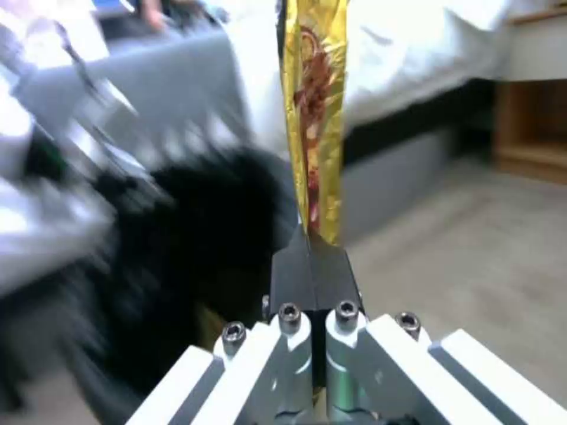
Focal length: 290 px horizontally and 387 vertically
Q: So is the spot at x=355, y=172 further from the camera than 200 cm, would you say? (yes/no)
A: no
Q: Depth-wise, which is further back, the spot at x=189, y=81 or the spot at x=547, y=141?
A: the spot at x=547, y=141
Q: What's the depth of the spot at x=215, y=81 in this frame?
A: approx. 66.5 cm
